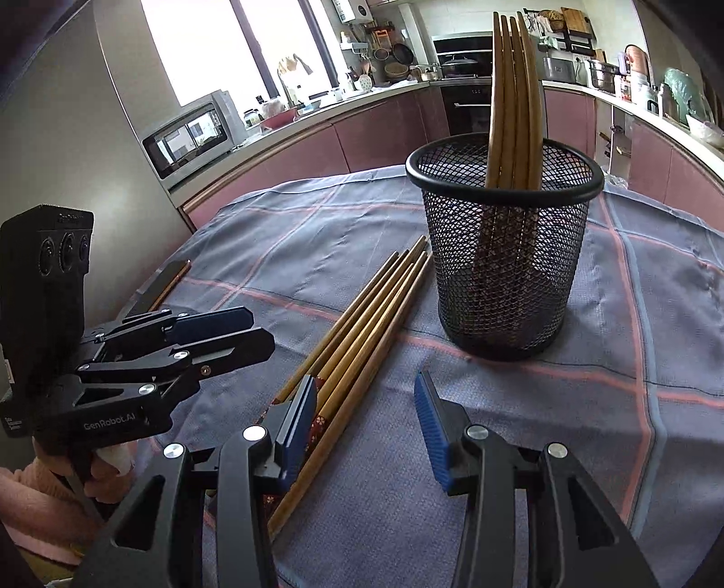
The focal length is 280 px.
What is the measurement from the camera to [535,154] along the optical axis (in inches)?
4.01

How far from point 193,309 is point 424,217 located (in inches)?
10.20

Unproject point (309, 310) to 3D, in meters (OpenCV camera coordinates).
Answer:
(-0.041, -0.002, 0.209)

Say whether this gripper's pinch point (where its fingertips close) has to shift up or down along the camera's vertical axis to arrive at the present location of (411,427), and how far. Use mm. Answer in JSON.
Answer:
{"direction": "down", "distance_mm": 21}

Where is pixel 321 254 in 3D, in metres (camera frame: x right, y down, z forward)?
(-0.040, -0.056, 0.257)

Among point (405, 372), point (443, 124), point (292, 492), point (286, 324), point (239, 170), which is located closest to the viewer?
point (292, 492)

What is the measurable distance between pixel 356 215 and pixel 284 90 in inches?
63.79

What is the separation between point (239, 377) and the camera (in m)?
0.184

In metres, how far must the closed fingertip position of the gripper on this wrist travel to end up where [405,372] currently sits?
0.033

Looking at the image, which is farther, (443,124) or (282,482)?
(443,124)

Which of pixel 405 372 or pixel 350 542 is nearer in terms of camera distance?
pixel 350 542

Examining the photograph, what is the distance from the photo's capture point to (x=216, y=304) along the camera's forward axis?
0.254 m

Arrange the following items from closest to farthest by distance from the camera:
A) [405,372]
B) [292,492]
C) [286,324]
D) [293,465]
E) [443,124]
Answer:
[293,465], [292,492], [405,372], [286,324], [443,124]

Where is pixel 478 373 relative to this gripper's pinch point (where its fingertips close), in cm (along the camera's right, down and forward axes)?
(6.0, -0.4, 0.9)

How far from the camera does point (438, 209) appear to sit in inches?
4.09

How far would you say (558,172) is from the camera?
10.6 cm

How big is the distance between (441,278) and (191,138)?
99.1 centimetres

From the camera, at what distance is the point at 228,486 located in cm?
5.4

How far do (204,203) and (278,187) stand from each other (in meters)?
0.362

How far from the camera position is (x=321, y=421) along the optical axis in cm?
14.0

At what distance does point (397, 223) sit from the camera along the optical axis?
0.845 ft

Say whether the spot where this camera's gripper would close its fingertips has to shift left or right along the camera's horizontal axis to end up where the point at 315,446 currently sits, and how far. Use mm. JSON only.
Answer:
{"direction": "left", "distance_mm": 27}

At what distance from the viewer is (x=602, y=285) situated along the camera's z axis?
0.138 meters

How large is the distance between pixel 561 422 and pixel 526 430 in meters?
0.019

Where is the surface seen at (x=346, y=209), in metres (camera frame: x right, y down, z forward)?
(-0.020, -0.121, 0.308)

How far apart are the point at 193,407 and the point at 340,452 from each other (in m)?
0.126

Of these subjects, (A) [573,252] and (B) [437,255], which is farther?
(B) [437,255]
